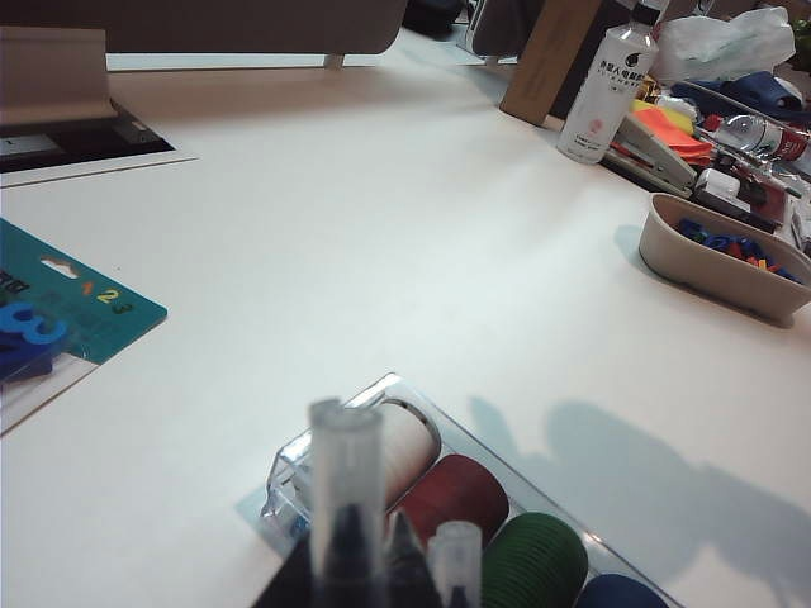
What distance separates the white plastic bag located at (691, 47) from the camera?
1.367 metres
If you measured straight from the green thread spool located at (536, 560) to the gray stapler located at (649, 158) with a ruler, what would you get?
0.679 metres
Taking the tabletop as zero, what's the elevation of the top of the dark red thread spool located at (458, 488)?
0.040 metres
